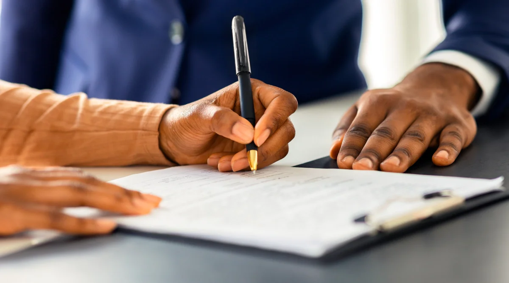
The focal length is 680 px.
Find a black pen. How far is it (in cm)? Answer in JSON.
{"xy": [244, 83], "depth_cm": 62.0}
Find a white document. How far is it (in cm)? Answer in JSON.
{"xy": [279, 205], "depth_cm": 47.9}
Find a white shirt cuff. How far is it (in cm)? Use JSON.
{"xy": [475, 70], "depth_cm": 75.7}
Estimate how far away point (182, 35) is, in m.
0.88
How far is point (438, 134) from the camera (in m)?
0.64
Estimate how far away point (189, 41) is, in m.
0.89
